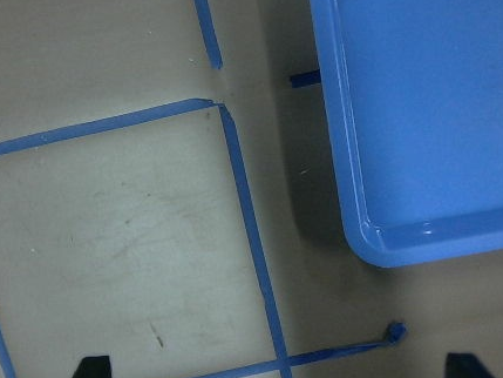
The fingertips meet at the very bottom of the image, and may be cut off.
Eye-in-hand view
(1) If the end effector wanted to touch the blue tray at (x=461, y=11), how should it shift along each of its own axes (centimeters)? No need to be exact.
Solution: right: 16 cm; up: 15 cm; forward: 28 cm
